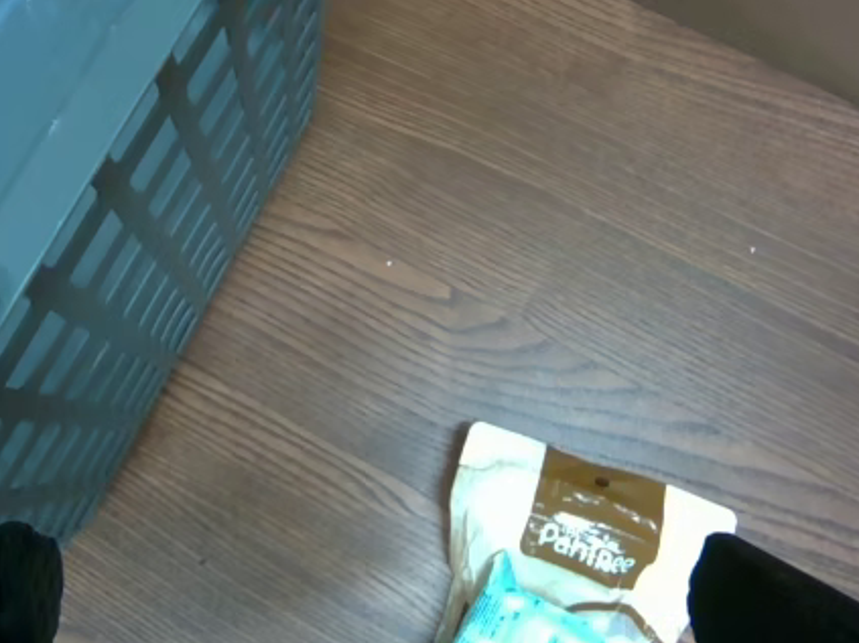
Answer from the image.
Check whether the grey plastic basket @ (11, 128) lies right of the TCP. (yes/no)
No.
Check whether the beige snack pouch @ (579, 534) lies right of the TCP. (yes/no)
Yes.
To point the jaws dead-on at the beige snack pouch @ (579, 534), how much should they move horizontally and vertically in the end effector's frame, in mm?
Right: 114 mm, down: 183 mm.
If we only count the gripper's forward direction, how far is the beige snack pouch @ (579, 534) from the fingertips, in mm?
200 mm.
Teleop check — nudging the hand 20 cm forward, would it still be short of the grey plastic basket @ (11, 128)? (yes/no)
Yes.
